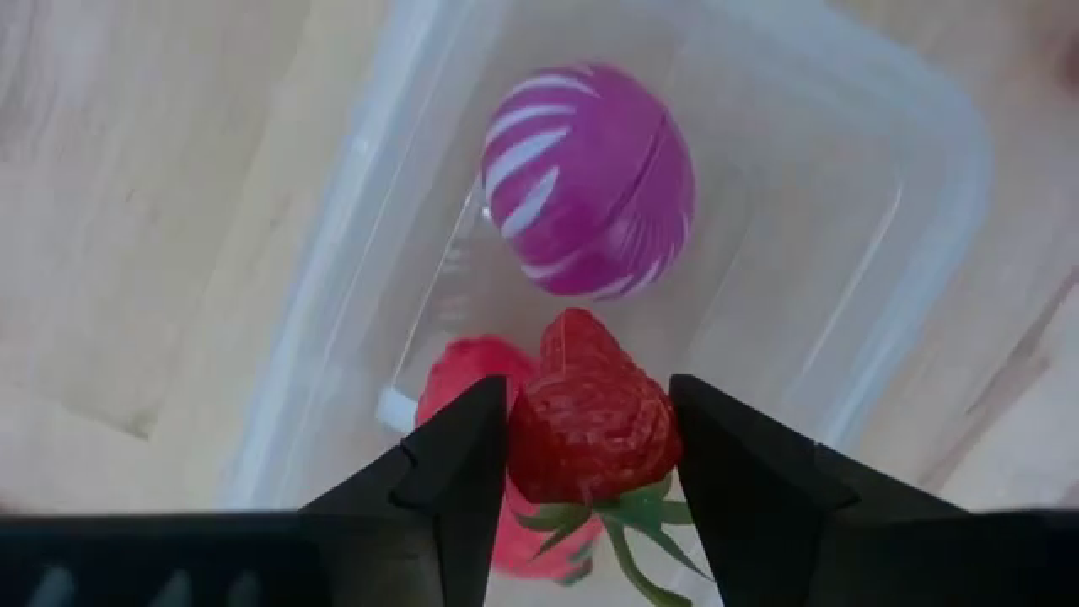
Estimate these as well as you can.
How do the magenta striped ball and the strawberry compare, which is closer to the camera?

The strawberry.

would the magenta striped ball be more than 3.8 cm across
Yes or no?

Yes.

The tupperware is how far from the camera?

16.2 cm.

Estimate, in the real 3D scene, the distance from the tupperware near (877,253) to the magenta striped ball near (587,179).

10.3 cm.

